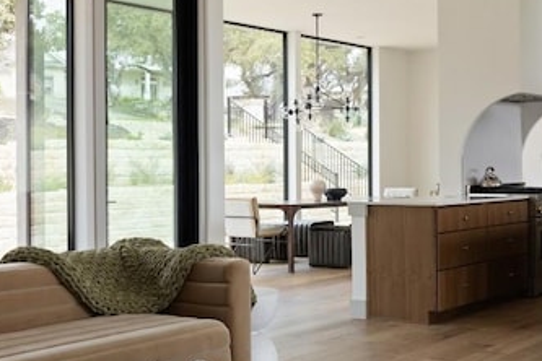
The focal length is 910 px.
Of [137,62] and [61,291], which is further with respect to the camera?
[137,62]

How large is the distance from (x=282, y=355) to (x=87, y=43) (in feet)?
7.47

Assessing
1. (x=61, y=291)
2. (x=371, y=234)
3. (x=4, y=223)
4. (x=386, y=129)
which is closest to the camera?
(x=61, y=291)

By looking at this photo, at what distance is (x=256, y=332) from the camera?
483 centimetres

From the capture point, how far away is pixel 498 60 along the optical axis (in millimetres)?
6885

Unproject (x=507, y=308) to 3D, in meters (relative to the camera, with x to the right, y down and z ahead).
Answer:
(1.73, 0.94, 6.55)

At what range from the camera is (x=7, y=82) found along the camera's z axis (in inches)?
213

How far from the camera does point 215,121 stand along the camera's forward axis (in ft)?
21.5

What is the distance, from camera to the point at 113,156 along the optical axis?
6.01 meters

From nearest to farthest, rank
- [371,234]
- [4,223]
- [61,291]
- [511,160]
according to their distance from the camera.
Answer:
[61,291], [4,223], [371,234], [511,160]

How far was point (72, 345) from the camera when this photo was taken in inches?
139

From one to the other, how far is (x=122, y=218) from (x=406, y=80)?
7702 millimetres

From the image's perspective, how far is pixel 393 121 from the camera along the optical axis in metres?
12.8

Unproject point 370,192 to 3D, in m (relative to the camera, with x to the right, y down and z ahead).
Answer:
(1.40, 0.17, 12.72)

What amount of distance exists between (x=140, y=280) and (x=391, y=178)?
869 cm

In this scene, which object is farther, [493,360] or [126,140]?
[126,140]

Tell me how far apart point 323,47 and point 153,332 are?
8452 mm

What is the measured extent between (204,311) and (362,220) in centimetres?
231

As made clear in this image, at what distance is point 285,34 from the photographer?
1105 cm

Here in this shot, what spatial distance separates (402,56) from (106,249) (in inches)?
355

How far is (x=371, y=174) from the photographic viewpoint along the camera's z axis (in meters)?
12.7

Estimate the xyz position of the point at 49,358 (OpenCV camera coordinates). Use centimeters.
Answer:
(-80, 65, 340)

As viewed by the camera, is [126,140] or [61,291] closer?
[61,291]
